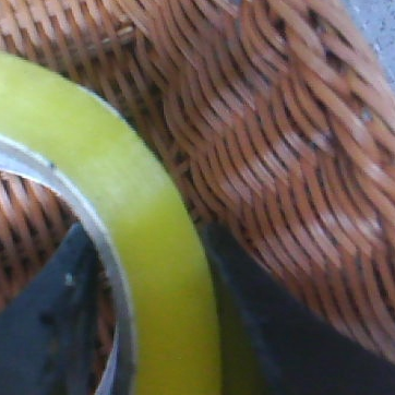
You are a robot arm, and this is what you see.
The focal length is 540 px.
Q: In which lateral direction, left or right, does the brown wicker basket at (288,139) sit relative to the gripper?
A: Right.
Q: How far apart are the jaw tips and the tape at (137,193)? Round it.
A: About 0.03 m.
